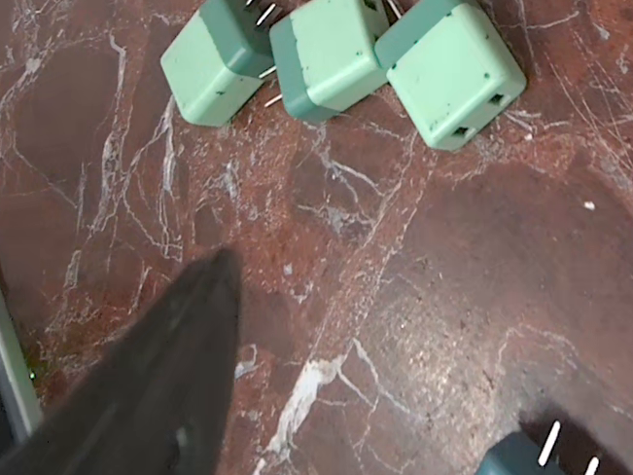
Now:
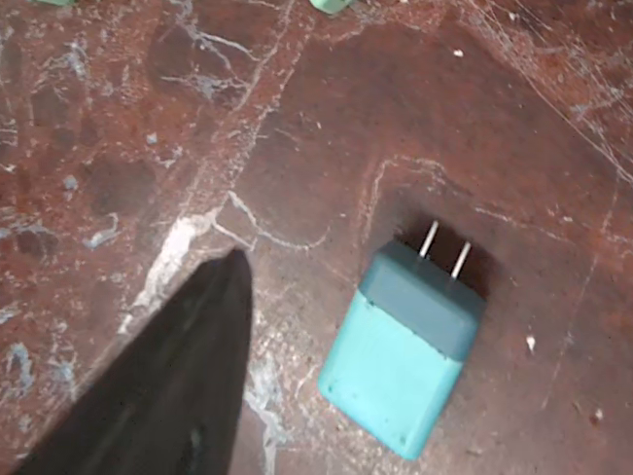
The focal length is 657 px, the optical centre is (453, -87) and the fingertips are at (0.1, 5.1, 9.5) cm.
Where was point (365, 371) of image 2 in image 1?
out of view
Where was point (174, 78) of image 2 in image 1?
[308, 207]
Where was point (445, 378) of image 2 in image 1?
out of view
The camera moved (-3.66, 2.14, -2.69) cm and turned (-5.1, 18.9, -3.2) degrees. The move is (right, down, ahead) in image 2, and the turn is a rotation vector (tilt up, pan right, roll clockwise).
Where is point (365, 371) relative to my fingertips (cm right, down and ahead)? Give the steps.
Same point in image 1: out of view, so can't triangulate
Estimated depth ~ 21.5 cm
Right of the camera ~ -2.9 cm
Down from the camera ~ 14.0 cm
Offset = (right, down, depth) - fingertips = (-2.9, 14.0, 21.5) - (0.1, 5.1, 9.5) = (-3.0, 8.9, 12.0) cm
Would closing now pinch that exact spot? no
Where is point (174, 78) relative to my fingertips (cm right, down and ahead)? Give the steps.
Same point in image 1: (308, 207)
Lens distortion: small
Corrected for the turn = (308, 207) rotated by (5.1, -18.9, 3.2) degrees = (46, 160)
Parallax in x = 46 - 174 = -128 px
Pixels from centre = 46 - 453 = -407 px
Depth = (focal length * move right - pixels from centre * move ahead) / parallax = (657 * (-3.66) - (-407) * (-2.69)) / (-128) = (-2404.62 - 1094.83) / (-128) = -3499.45 / (-128) = 27.3 cm
Right of the camera ~ -11.6 cm
Down from the camera ~ 6.4 cm
Offset = (right, down, depth) - fingertips = (-11.6, 6.4, 27.3) - (0.1, 5.1, 9.5) = (-11.7, 1.3, 17.8) cm
Would closing now pinch that exact spot? no
